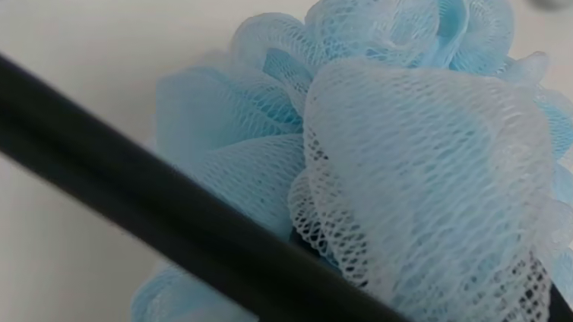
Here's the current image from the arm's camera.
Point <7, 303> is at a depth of 0.310 m.
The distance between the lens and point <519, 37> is 0.256 m.
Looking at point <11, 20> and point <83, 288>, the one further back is point <11, 20>.
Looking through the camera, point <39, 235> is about 0.312 m away.
